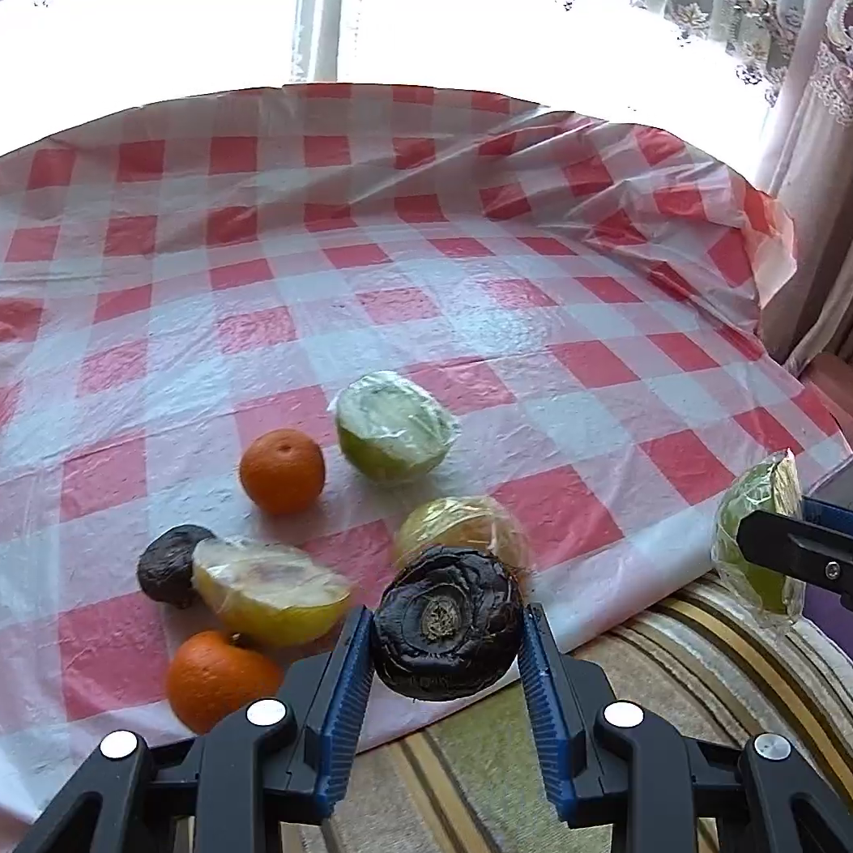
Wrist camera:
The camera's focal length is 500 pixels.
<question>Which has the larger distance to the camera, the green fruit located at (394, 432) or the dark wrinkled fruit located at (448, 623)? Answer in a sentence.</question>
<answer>As for the green fruit located at (394, 432) and the dark wrinkled fruit located at (448, 623), the farther away is the green fruit.</answer>
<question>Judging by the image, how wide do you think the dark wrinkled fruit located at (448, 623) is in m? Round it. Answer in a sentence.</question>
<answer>The real-world width of the dark wrinkled fruit located at (448, 623) is close to 0.03 m.</answer>
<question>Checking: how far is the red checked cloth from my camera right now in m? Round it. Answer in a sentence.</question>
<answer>The camera's distance to the red checked cloth comes out to 0.29 m.</answer>
